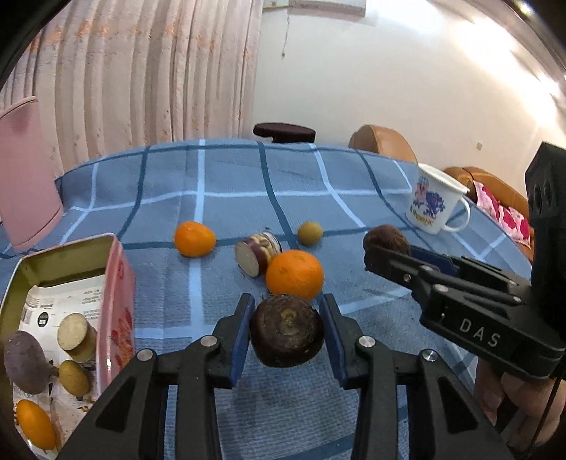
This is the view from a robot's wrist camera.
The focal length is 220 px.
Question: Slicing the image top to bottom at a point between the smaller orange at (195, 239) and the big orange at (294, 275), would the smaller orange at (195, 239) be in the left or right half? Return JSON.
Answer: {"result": "left"}

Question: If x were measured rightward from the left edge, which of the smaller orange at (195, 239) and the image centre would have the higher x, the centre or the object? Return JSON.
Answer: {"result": "the centre"}

